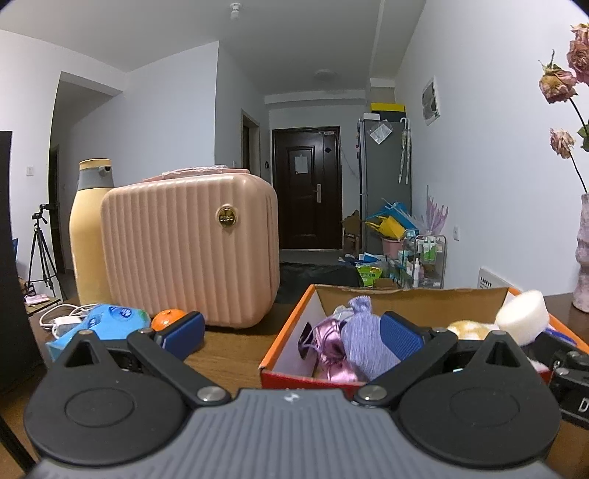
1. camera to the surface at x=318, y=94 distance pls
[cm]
403 centimetres
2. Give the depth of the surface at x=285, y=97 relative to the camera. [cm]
413 centimetres
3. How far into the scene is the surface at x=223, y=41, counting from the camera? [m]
2.32 metres
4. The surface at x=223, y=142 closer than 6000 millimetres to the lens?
yes
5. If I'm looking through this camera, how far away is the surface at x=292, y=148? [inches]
180 inches
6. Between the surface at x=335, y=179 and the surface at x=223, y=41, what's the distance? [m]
2.89 metres
